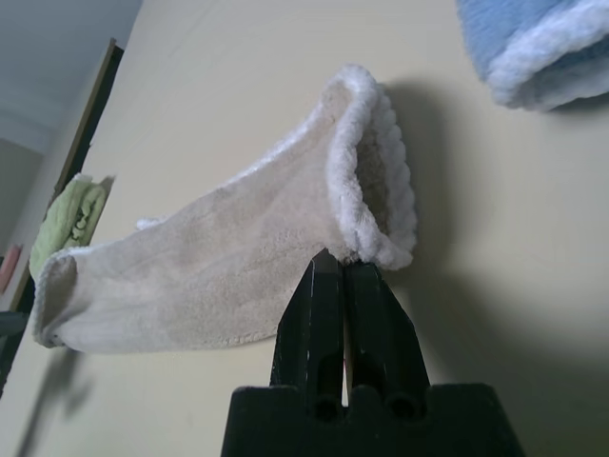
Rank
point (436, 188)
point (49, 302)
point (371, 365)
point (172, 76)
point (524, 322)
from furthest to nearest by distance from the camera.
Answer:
1. point (172, 76)
2. point (49, 302)
3. point (436, 188)
4. point (524, 322)
5. point (371, 365)

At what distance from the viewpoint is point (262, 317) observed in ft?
0.558

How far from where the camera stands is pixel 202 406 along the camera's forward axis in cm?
20.1

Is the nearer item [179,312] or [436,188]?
[436,188]

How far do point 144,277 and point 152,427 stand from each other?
0.095 metres

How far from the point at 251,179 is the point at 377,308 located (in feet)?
0.403

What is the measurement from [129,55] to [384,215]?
925 mm

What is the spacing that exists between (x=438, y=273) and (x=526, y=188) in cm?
3.9

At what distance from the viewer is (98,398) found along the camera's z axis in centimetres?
30.5

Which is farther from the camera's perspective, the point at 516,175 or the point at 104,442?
the point at 104,442

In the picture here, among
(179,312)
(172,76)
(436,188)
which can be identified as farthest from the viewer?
(172,76)

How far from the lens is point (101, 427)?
285mm

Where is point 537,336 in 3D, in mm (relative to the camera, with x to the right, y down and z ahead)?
(66, 29, 103)

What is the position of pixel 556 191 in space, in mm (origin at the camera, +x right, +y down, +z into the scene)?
(77, -12, 111)

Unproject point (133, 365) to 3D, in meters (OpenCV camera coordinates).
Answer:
(-0.124, 0.100, 0.279)

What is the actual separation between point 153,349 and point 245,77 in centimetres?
22.6

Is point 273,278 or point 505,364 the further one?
point 273,278

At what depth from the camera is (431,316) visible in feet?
0.417

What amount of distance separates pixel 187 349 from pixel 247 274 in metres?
0.086

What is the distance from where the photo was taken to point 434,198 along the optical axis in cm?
14.1

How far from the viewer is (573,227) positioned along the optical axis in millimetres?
105

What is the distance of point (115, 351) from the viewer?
28.9cm

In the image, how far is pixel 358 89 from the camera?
0.457 feet
